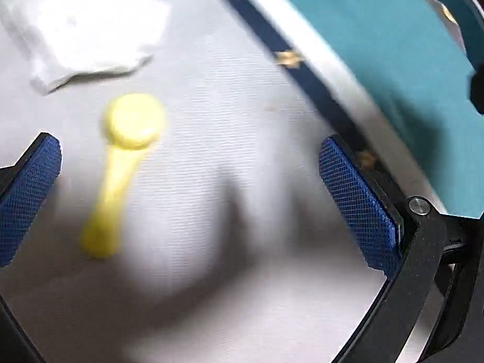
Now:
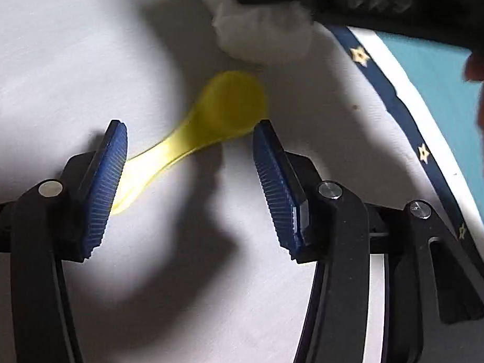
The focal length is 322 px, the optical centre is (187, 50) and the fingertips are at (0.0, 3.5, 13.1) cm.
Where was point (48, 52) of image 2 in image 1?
[5, 70]
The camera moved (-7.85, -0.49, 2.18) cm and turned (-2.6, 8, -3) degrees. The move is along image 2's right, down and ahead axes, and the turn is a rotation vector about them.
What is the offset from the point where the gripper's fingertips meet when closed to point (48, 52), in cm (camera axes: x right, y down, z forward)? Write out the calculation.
Match in image 1: (5, 70)
Lens distortion: too large to triangulate
Depth ≈ 14.9 cm
Right of the camera ≈ -6.9 cm
Down from the camera ≈ 0.1 cm
From the fingertips = (right, down, depth) - fingertips = (-6.9, 0.1, 14.9) - (0.0, 3.5, 13.1) = (-6.9, -3.4, 1.8) cm
Between the fingers? no
